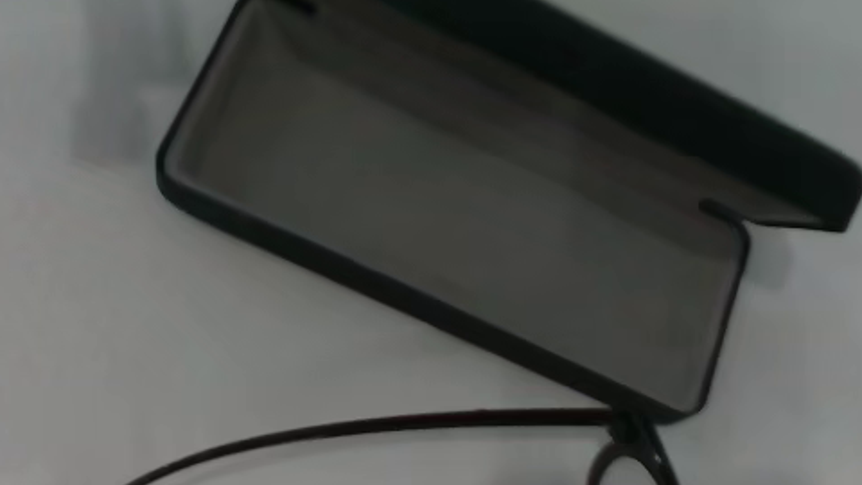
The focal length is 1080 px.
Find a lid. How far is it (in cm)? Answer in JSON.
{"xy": [774, 176], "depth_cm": 28.0}
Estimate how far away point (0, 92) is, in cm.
30.6
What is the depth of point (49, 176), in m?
0.303
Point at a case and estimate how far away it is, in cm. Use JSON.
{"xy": [394, 123], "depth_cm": 33.8}
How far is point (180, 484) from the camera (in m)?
0.293
